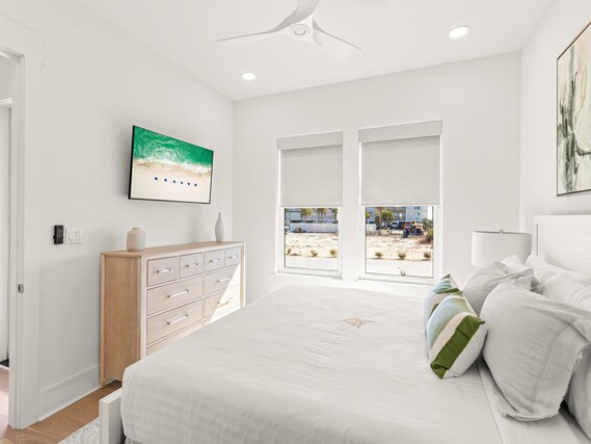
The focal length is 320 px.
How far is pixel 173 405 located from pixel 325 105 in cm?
348

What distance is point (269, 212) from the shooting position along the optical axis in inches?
164

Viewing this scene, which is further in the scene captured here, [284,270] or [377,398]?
[284,270]

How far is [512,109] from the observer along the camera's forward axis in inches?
125

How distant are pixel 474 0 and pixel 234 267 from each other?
3088mm

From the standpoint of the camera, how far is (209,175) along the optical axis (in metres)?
3.66

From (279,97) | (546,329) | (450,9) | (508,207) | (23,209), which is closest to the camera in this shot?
(546,329)

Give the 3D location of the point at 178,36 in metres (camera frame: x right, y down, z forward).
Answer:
(-1.03, -1.62, 2.80)

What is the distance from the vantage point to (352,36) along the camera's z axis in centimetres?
284

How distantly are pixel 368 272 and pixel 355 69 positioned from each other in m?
2.23

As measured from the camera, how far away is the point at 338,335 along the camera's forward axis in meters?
1.70

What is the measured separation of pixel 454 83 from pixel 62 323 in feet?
13.3

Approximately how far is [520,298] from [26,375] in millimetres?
2735

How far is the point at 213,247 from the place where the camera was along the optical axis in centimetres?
314

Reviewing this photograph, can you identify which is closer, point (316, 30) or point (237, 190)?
point (316, 30)

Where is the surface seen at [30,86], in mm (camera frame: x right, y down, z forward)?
(-1696, -864, 2015)

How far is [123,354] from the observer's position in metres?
2.38

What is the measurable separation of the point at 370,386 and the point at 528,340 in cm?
54

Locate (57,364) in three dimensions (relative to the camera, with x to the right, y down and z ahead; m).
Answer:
(-1.67, 1.00, 2.21)

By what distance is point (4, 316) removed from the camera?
2.81 meters

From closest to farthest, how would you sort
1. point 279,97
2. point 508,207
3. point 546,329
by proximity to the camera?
point 546,329, point 508,207, point 279,97

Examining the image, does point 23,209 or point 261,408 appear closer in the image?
point 261,408

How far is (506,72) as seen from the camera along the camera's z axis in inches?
125
